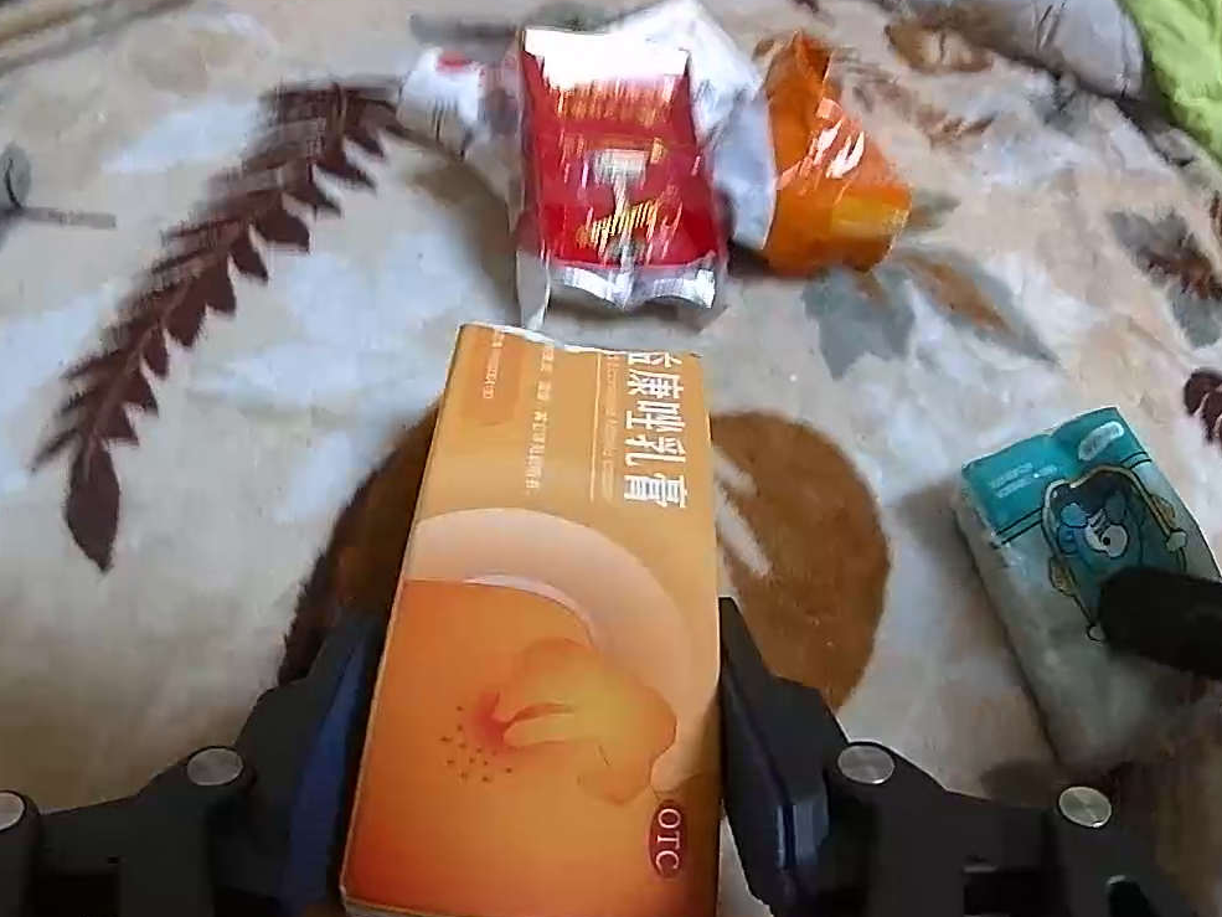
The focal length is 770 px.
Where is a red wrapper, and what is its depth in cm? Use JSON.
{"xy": [617, 223], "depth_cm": 20.0}
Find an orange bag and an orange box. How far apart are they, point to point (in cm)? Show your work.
Orange bag: pixel (844, 201), depth ~ 21.1 cm
Orange box: pixel (541, 740), depth ~ 9.1 cm
Gap in the image plane ~ 14.1 cm
Depth gap = 21.1 - 9.1 = 12.0 cm
Total distance = sqrt(gap in the image plane**2 + depth gap**2) = sqrt(14.1**2 + 12.0**2) = 18.5 cm
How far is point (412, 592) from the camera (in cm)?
10.4
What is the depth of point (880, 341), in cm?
21.7
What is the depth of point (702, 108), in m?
0.216
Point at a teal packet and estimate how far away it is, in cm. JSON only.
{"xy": [1065, 510], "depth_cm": 14.1}
